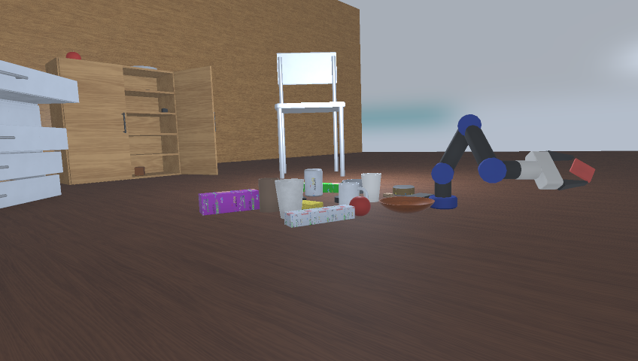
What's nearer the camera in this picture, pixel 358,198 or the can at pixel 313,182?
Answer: pixel 358,198
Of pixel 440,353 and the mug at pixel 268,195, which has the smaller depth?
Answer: pixel 440,353
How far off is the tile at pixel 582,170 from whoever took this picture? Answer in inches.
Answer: 40.8
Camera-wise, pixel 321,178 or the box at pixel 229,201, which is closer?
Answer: box at pixel 229,201
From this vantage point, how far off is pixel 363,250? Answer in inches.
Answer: 29.3
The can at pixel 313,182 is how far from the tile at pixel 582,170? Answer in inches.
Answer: 34.9
